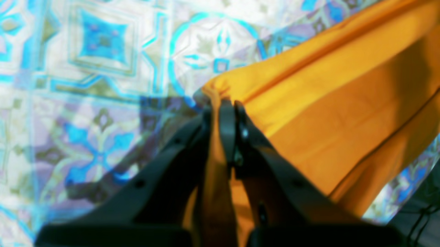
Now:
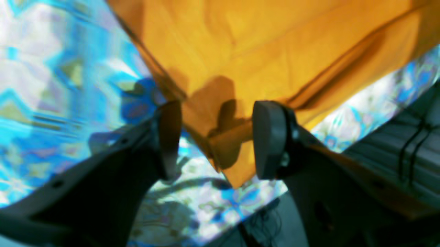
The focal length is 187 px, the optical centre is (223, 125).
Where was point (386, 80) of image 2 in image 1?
[384, 190]
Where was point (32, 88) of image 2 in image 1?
out of view
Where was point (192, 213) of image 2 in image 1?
out of view
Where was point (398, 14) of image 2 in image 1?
[381, 143]
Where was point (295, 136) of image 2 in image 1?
on the gripper
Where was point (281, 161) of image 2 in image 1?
on the gripper
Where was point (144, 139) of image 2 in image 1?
on the gripper
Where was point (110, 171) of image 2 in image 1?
on the gripper
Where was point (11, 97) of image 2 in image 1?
out of view
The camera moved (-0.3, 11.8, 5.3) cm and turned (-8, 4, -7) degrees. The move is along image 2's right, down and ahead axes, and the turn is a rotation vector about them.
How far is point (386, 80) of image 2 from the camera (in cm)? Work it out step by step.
Match in image 1: (384, 190)
Lens distortion: small
Without the rotation = (384, 190) rotated by (8, -4, 7) degrees = (350, 176)
Shift in y = 176 - 80 = 96 px
Pixels from centre = 176 - 125 = 51 px
Depth = (focal length · move down - pixels from centre · move ahead) / shift = (187 · 11.8 - 51 · 5.3) / 96 = (2206.6 - 270.3) / 96 = 1936.3 / 96 = 20.2 cm
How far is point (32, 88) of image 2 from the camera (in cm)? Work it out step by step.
Match in image 1: out of view, so can't triangulate
Depth ≈ 11.6 cm
